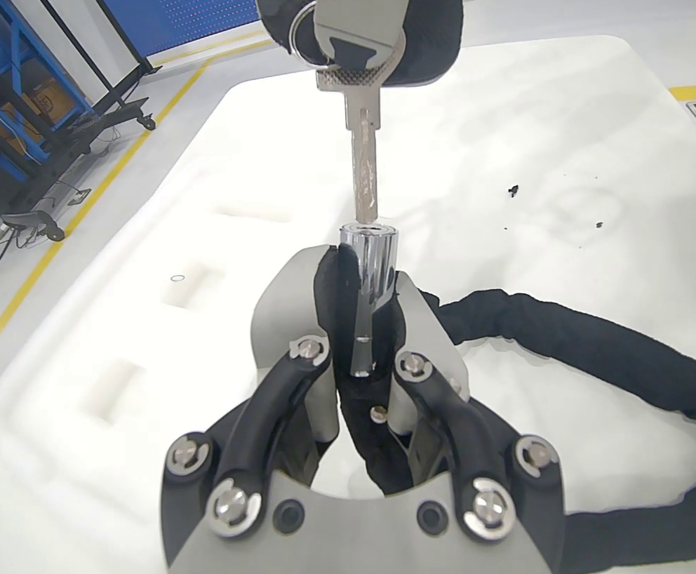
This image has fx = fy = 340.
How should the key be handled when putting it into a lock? Line it up straight and push gently.
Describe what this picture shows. A gripper holds a shiny silver lock cylinder upright while a key is held just above it, with a black fabric-covered length lying on a white surface.
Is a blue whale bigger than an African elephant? Yes, a blue whale is much bigger than an African elephant.
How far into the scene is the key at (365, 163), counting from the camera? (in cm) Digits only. 10.1
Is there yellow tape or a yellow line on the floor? Yes, there is.
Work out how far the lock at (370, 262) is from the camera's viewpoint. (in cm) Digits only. 10.1
